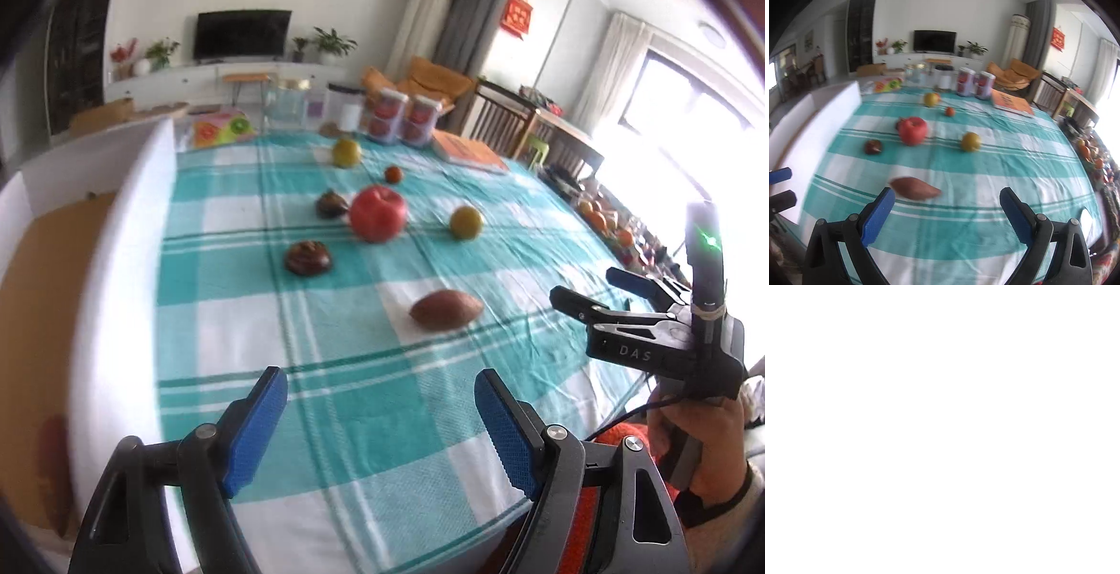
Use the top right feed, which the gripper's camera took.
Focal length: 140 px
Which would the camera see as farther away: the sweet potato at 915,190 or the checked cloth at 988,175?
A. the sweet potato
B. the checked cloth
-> B
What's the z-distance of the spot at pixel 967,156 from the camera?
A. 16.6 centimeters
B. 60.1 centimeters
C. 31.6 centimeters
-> C
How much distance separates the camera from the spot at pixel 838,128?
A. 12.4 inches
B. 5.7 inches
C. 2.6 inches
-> A
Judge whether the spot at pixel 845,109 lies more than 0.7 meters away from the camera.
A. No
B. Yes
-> A
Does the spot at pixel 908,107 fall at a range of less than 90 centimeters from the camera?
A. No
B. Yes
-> B
